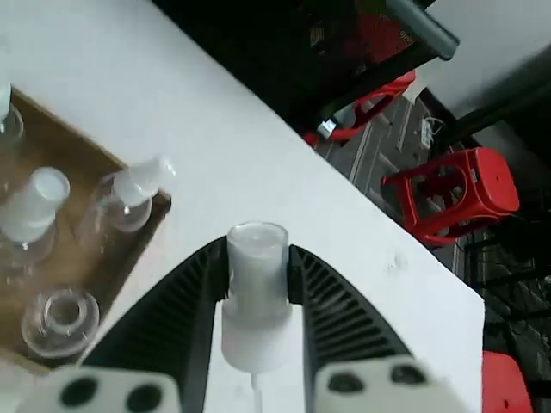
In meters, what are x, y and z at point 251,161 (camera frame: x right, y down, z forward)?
(-0.026, -0.053, 0.524)

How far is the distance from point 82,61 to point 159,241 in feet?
0.754

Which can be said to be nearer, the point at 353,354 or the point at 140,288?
the point at 353,354

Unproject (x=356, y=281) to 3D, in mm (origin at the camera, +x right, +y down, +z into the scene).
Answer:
(119, 112, 542)

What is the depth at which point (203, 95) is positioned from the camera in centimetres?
52.5

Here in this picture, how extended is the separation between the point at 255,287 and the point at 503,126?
232.1 cm

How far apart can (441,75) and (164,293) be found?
2.307 metres

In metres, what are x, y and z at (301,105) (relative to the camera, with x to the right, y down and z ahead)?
(0.056, -0.173, 0.708)

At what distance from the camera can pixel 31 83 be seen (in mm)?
410

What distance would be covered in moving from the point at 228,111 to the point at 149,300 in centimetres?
45.9

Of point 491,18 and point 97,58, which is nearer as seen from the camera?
point 97,58

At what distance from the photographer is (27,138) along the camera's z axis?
37.1 centimetres

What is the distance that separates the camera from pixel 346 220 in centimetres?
57.8

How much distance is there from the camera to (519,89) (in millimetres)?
1965

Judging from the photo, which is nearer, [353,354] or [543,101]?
[353,354]

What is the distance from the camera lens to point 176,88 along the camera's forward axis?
0.506 meters

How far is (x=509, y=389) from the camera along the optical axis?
1.206m

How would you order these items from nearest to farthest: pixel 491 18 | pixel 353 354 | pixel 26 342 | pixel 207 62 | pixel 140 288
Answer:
pixel 353 354, pixel 26 342, pixel 140 288, pixel 207 62, pixel 491 18

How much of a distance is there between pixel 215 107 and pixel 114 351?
0.470m

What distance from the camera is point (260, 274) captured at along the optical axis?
0.126 m

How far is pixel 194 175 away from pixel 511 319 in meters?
2.140

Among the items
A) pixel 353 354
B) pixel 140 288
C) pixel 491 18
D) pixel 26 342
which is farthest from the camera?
pixel 491 18

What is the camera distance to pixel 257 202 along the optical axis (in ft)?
1.646
